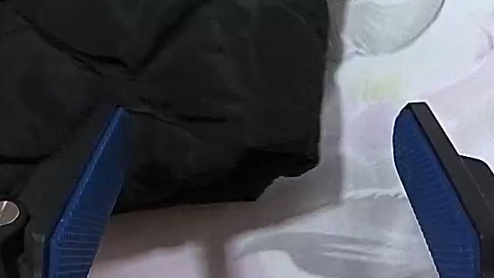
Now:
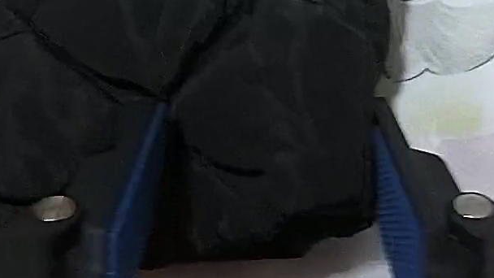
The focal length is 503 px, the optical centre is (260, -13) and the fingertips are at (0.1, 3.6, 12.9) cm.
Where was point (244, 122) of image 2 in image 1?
[206, 85]
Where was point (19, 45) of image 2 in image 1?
[23, 38]
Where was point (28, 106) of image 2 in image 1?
[31, 85]
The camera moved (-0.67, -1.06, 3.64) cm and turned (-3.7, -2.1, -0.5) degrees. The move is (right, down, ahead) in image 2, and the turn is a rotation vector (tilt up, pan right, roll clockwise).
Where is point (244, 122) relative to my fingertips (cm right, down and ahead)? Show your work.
Same point in image 1: (206, 85)
Lens distortion: small
Without the rotation = (206, 85) rotated by (3.7, 2.1, 0.5) degrees = (224, 51)
Parallax in y = 51 - 122 = -71 px
Pixels from centre = 51 - (-13) = 64 px
Depth = (focal length * move down - pixels from centre * move ahead) / parallax = (503 * (-1.06) - 64 * 3.64) / (-71) = (-533.18 - 232.96) / (-71) = -766.14 / (-71) = 10.8 cm
Right of the camera = (x - centre x) * depth / focal length = (244 - 260) * 10.8 / 503 = -0.3 cm
Down from the camera = (y - centre y) * depth / focal length = (122 - (-13)) * 10.8 / 503 = 2.9 cm
From the fingertips = (right, down, depth) - fingertips = (-0.3, 2.9, 10.8) - (0.1, 3.6, 12.9) = (-0.4, -0.7, -2.1) cm
Would closing now pinch that exact spot? maybe
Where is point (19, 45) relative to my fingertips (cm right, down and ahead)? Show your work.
Same point in image 1: (23, 38)
Lens distortion: noticeable, but triangulation still works here
Without the rotation = (23, 38) rotated by (3.7, 2.1, 0.5) degrees = (46, 3)
Parallax in y = 3 - 45 = -42 px
Pixels from centre = 3 - (-13) = 16 px
Depth = (focal length * move down - pixels from centre * move ahead) / parallax = (503 * (-1.06) - 16 * 3.64) / (-42) = (-533.18 - 58.24) / (-42) = -591.42 / (-42) = 14.1 cm
Right of the camera ≈ -7.4 cm
Down from the camera ≈ 1.8 cm
From the fingertips = (right, down, depth) - fingertips = (-7.4, 1.8, 14.1) - (0.1, 3.6, 12.9) = (-7.5, -1.8, 1.2) cm
Would closing now pinch that exact spot? no
